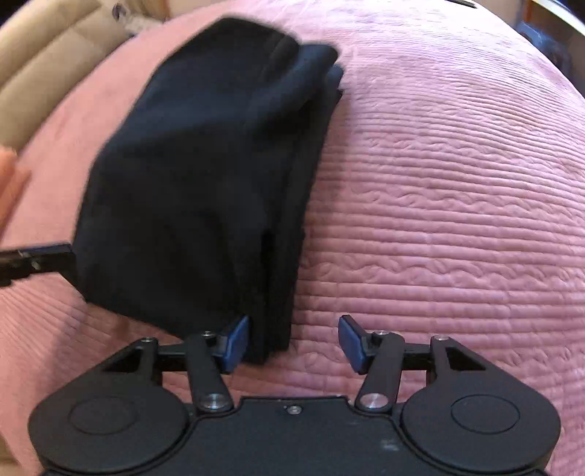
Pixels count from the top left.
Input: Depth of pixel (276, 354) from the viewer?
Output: Estimated at 6.7 in.
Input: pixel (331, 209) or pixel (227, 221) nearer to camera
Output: Pixel (227, 221) is nearer the lens.
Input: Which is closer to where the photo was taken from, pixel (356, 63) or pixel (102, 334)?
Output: Looks like pixel (102, 334).
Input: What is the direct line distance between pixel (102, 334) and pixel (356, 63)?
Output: My estimate is 18.1 in.
